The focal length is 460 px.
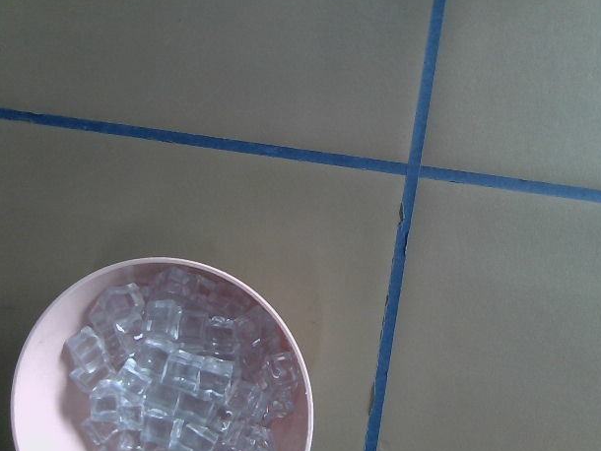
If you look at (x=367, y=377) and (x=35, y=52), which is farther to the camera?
(x=35, y=52)

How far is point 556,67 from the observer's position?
378 millimetres

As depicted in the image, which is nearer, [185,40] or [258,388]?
[258,388]

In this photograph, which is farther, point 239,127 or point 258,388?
point 239,127

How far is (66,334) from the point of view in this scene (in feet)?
1.099

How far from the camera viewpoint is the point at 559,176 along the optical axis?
376 millimetres

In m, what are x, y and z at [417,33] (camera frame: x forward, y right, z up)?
(0.387, 0.099, 0.163)

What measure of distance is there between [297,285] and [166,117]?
186 mm

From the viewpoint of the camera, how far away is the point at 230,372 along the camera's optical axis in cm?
32.7

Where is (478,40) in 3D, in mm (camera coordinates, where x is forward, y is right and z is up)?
(383, 149, 155)

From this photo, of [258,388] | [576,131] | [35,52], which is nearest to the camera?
[258,388]

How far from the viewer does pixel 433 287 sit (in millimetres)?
381

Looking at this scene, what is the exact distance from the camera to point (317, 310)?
1.270ft

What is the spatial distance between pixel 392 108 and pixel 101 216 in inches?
10.63

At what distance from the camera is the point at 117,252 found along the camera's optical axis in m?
0.401

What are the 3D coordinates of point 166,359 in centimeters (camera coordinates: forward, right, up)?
(33.0, -9.7, -9.7)

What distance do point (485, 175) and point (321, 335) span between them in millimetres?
191

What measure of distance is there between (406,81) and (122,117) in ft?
0.818

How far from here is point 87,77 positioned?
407 mm

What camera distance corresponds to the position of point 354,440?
383 millimetres

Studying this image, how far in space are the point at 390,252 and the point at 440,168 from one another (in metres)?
0.082

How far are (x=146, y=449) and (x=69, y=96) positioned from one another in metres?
0.305

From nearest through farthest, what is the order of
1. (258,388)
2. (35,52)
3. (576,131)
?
(258,388) → (576,131) → (35,52)
